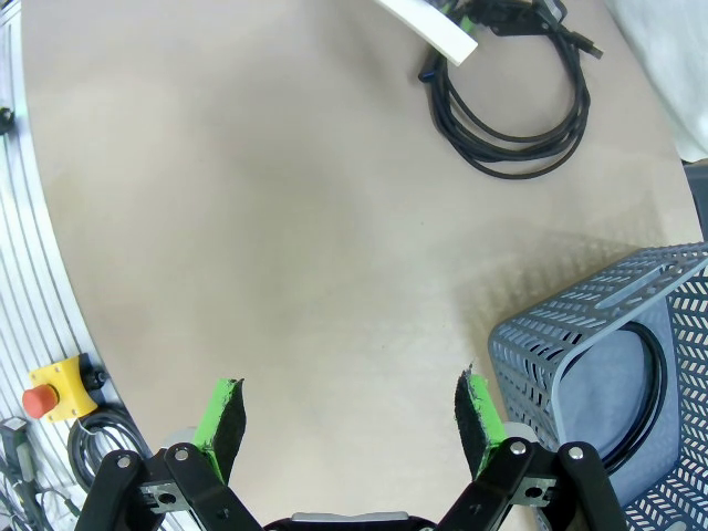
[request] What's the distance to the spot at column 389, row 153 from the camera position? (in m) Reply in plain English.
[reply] The camera sees the spot at column 389, row 153 at a depth of 0.299 m.
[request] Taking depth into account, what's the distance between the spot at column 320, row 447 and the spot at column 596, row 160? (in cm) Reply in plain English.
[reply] Measured in 3D, the distance from the spot at column 320, row 447 to the spot at column 596, row 160 is 35.0 cm.
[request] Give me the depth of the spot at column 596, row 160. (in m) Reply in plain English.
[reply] The estimated depth of the spot at column 596, row 160 from the camera is 0.307 m.
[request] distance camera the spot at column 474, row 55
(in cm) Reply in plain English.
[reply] The spot at column 474, row 55 is at a depth of 29.7 cm.
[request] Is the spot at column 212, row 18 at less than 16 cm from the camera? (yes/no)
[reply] no
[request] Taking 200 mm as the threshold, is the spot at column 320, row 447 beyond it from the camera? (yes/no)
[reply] yes
